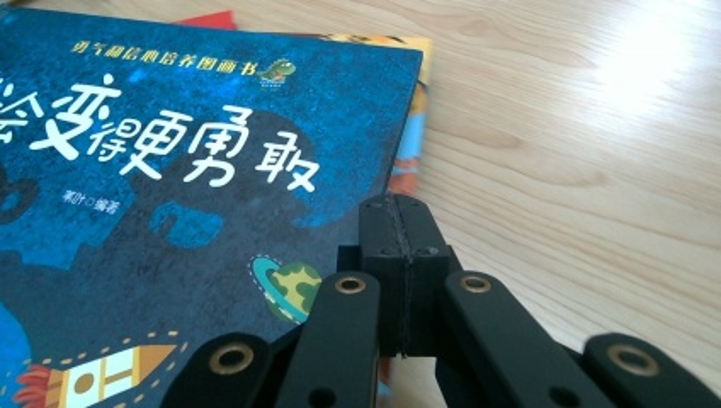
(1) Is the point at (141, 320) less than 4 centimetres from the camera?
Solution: nope
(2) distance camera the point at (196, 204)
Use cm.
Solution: 10.7 centimetres
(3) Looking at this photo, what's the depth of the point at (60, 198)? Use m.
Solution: 0.113 metres
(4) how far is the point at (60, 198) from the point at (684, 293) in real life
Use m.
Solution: 0.199 metres
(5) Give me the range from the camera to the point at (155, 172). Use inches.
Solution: 4.6 inches
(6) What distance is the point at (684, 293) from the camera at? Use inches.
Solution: 4.7 inches
